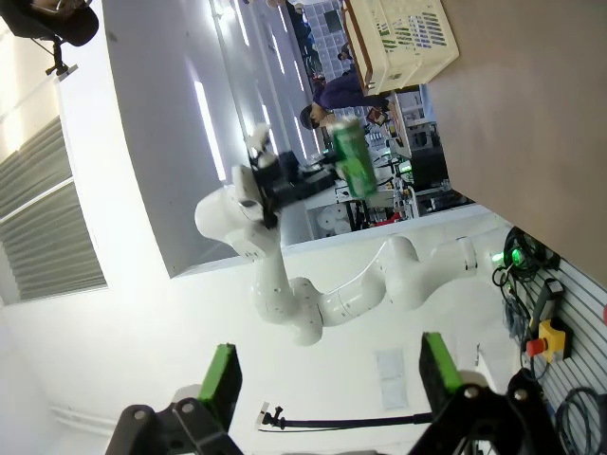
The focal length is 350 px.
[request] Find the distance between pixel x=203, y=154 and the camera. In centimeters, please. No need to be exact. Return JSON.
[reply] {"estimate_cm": 293}
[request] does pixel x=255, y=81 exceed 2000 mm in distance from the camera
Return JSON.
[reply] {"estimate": true}
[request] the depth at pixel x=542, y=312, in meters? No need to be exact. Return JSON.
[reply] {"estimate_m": 0.62}
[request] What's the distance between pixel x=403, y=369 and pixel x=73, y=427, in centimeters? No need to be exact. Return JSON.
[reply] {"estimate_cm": 379}
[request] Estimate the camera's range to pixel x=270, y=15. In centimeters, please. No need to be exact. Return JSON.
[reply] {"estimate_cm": 545}
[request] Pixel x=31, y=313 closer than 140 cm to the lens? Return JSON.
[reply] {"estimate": false}
